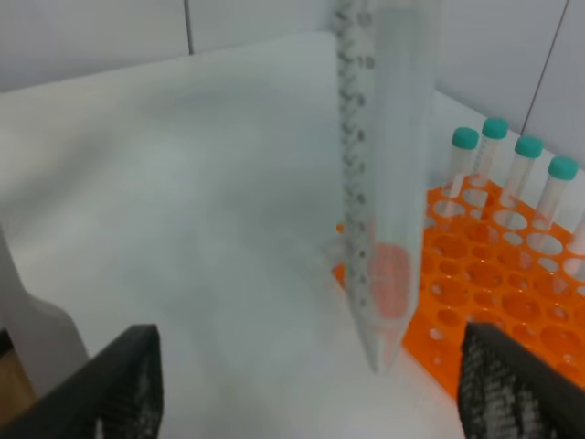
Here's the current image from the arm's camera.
In the comparison between the spot at pixel 461,90 and the spot at pixel 119,296, the closer to the camera is the spot at pixel 119,296.
From the lens, the spot at pixel 133,101 is about 70.6 centimetres away.
The spot at pixel 116,72 appears at a camera distance of 76.6 centimetres.
The image puts the spot at pixel 160,158 at a depth of 60.9 centimetres.
The spot at pixel 147,77 appears at a camera distance of 76.2 centimetres.
Along the camera's viewing axis, the spot at pixel 98,57 is 80.4 centimetres out.
